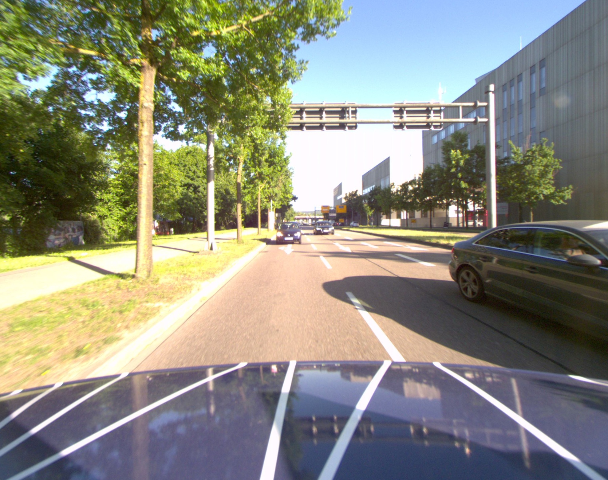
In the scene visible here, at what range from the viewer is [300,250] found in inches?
603

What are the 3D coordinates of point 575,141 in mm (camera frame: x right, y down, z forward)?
(28398, -10420, 29900)

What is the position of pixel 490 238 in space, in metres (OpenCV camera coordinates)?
(3.05, -0.03, 4.75)

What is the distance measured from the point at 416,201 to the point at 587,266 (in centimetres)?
5490

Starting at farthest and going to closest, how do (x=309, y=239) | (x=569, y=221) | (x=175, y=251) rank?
(x=569, y=221) → (x=309, y=239) → (x=175, y=251)

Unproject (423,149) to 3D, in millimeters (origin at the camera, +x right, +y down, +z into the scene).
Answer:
(27146, -20761, 63798)

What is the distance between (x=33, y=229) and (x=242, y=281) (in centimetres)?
1364

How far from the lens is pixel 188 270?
8523mm

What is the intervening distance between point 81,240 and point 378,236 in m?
21.8

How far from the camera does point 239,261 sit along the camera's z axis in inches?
408

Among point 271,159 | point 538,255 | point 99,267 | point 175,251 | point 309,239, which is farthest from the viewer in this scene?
point 271,159

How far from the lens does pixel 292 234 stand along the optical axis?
17.6 m

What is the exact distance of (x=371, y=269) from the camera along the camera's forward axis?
916 centimetres

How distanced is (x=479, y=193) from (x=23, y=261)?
40.0m

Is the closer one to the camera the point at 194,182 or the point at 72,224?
the point at 72,224

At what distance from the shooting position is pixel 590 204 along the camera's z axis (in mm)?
28968

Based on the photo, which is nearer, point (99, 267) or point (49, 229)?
point (99, 267)

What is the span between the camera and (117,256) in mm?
11781

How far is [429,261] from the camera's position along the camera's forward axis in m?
6.23

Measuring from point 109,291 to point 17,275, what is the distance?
4.30 meters

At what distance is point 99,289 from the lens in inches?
245

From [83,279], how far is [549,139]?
44588 mm

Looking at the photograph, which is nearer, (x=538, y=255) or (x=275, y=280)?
(x=538, y=255)
